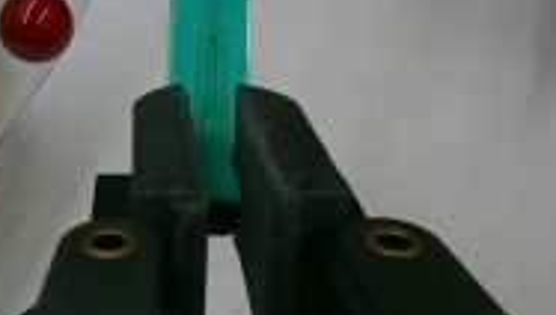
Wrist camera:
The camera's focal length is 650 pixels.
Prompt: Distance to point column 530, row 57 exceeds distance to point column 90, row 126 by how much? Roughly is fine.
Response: 5cm behind.

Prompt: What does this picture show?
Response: A black gripper has a see-through teal-green object between its two fingers, above a pale surface.

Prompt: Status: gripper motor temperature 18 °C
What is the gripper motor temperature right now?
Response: The gripper motor temperature is 18 °C.

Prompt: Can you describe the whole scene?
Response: Two black gripper fingers reach up from the bottom of the view, with a long, translucent teal-green object between them. The background is a plain, pale grey surface. In the upper left corner, a shiny red round object sits by the edge of something whitish and curved.

